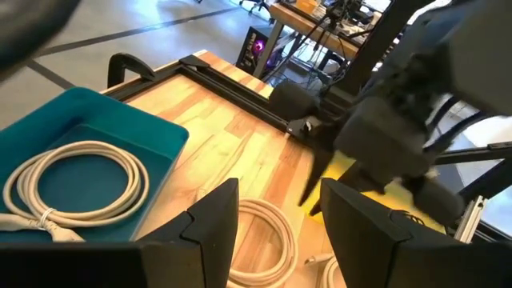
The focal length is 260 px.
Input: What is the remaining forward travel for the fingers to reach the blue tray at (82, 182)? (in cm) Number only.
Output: 21.4
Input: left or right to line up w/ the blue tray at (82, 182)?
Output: left
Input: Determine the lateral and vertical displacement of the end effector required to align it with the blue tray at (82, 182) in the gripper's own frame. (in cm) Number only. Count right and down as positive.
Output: [-24.9, 11.0]
